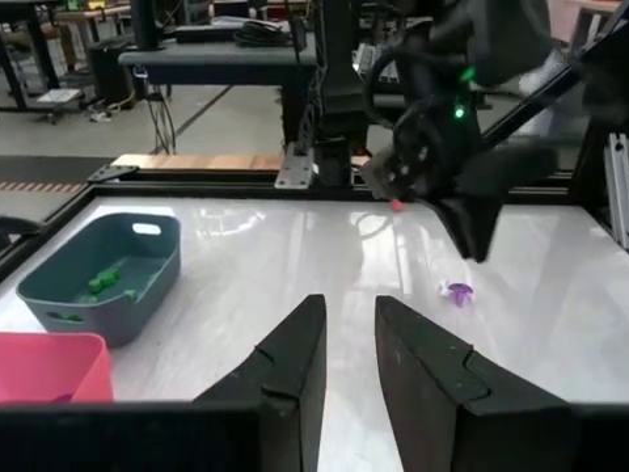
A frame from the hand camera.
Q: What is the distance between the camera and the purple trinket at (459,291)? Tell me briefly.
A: 43.8 centimeters from the camera.
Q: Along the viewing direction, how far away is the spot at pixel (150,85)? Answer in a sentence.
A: The depth is 97.8 centimeters.
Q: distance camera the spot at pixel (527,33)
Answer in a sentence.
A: It's about 28.6 centimeters away.
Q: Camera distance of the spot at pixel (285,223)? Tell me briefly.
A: Roughly 56.4 centimeters.
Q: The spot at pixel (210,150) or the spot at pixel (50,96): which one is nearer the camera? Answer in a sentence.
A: The closer one is the spot at pixel (210,150).
